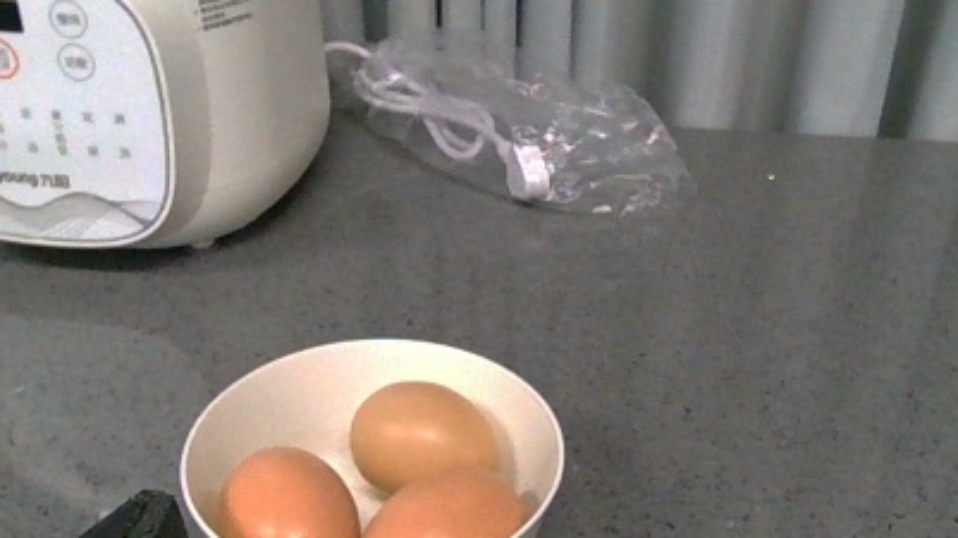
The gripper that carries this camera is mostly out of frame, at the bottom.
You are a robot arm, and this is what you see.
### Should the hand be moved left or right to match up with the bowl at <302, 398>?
left

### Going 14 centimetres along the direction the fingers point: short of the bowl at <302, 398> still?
yep

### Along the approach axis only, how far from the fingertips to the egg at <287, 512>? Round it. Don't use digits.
fourteen centimetres

